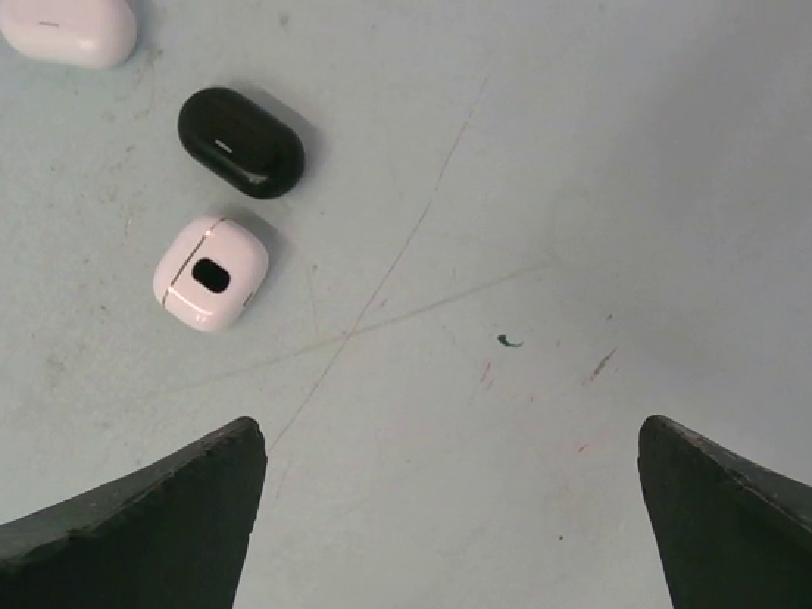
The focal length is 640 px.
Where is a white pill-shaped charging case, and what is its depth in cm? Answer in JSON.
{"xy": [214, 265], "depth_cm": 30.1}
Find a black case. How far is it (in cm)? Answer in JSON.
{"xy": [236, 139], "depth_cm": 30.1}
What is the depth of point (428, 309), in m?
0.31
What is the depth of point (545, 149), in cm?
31.8
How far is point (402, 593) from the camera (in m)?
0.31
